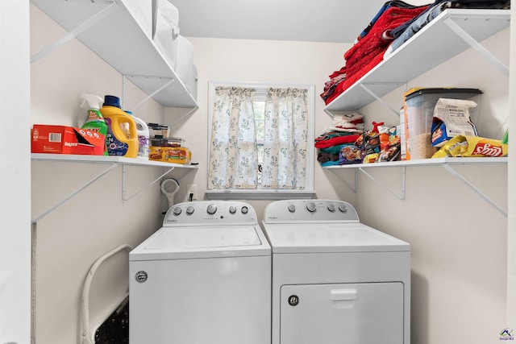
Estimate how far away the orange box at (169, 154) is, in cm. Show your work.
Opposite edges: (149, 151), (191, 156)
Actual size ≈ 30.3 cm
Apparent size = √((191 - 149)² + (156 - 151)²) = 42 px
Focal length ≈ 230 px
Depth = focal length · actual size / apparent size = 230 · 30.3 / 42 = 165.9 cm
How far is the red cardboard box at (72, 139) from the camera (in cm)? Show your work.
Opposite edges: (30, 138), (105, 141)
Actual size ≈ 23.2 cm
Apparent size = √((105 - 30)² + (141 - 138)²) = 75 px
Depth = focal length · actual size / apparent size = 230 · 23.2 / 75 = 71.1 cm
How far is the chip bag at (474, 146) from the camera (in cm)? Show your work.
Opposite edges: (433, 155), (507, 153)
Actual size ≈ 26.1 cm
Apparent size = √((507 - 433)² + (155 - 153)²) = 74 px
Depth = focal length · actual size / apparent size = 230 · 26.1 / 74 = 81.1 cm
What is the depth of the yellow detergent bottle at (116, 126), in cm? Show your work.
Opposite edges: (114, 95), (125, 157)
Actual size ≈ 28.2 cm
Apparent size = √((125 - 114)² + (157 - 95)²) = 63 px
Depth = focal length · actual size / apparent size = 230 · 28.2 / 63 = 103.0 cm
